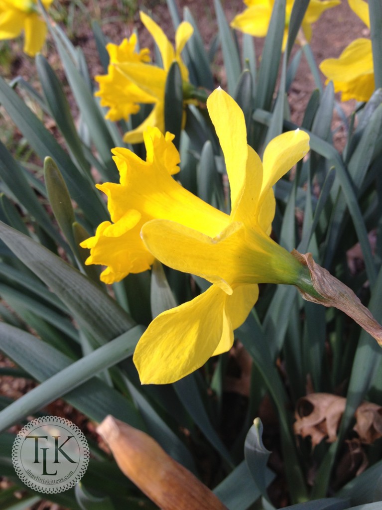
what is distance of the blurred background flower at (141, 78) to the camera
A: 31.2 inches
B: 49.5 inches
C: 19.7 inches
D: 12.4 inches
D
